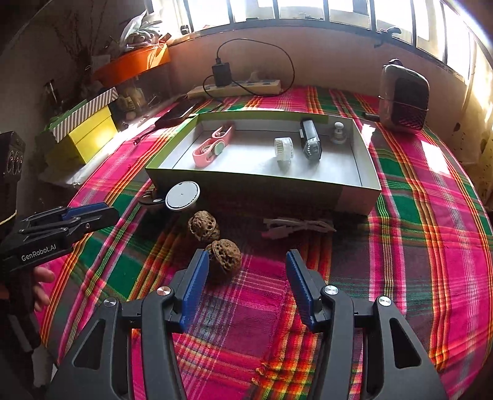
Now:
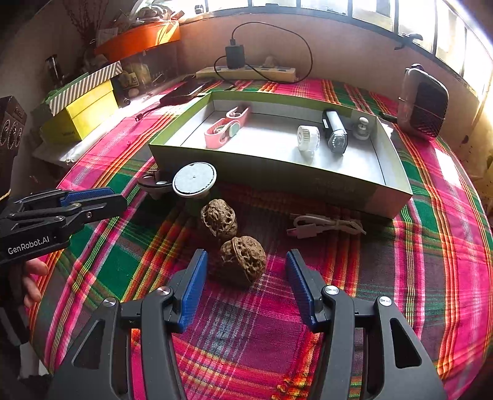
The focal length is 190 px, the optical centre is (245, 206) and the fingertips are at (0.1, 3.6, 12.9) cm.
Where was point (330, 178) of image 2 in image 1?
[301, 184]
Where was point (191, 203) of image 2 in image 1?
[182, 216]
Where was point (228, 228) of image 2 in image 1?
[209, 234]
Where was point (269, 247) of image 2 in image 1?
[246, 248]
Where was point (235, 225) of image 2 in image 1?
[216, 231]
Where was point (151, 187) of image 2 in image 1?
[149, 205]
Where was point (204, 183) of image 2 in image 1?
[189, 199]
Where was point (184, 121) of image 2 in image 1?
[175, 144]
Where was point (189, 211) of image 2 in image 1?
[181, 222]
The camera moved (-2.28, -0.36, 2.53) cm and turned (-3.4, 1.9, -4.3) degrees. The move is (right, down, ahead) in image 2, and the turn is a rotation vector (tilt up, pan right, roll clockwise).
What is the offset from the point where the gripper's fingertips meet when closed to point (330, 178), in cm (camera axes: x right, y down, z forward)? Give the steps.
Same point in image 1: (301, 184)
Lens distortion: too large to triangulate
Depth by eye ≈ 12.7 cm
Right of the camera ≈ 6.2 cm
Down from the camera ≈ -2.1 cm
Offset = (right, down, depth) - fingertips = (6.2, -2.1, 12.7) - (0.1, 3.6, 12.9) = (6.1, -5.7, -0.2) cm
If I closed now, would that point be between the fingertips? no
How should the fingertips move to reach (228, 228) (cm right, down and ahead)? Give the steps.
Same point in image 1: (209, 234)
Lens distortion: small
Without the rotation = (209, 234) rotated by (3.4, -1.9, 4.3) degrees = (201, 220)
Disparity in x = 201 - 228 = -27 px
Pixels from centre = 201 - 245 = -44 px
Depth = (focal length * move right - pixels from centre * move ahead) / disparity = (190 * (-2.28) - (-44) * 2.53) / (-27) = (-433.2 - (-111.32)) / (-27) = -321.88 / (-27) = 11.9 cm
Right of the camera = (x - centre x) * depth / focal length = (228 - 245) * 11.9 / 190 = -1.1 cm
Down from the camera = (y - centre y) * depth / focal length = (228 - 206) * 11.9 / 190 = 1.4 cm
Offset = (right, down, depth) - fingertips = (-1.1, 1.4, 11.9) - (0.1, 3.6, 12.9) = (-1.2, -2.2, -1.0) cm
If I closed now, would that point be between the fingertips? no
